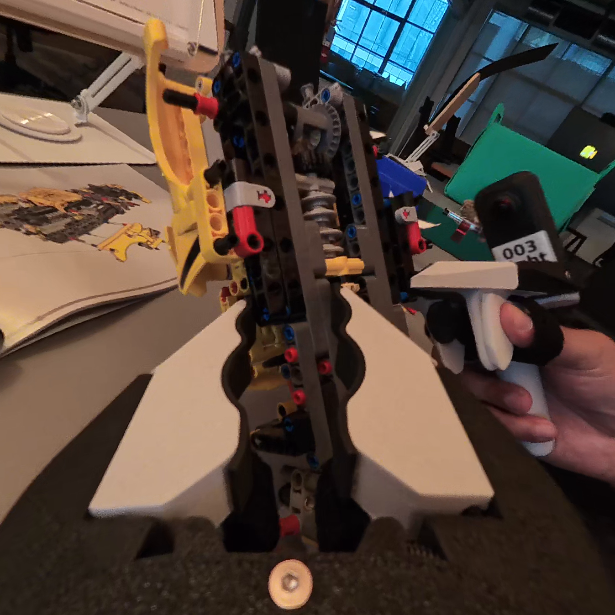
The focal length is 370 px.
Q1. Calculate the distance from the surface at [155, 322] to the surface at [223, 72].
A1. 6.6 inches

Q2. Along the viewing direction, how far away is the surface at [155, 322]?
A2. 10.0 inches

Q3. distance from camera to the surface at [292, 46]?
A3. 54.3 inches

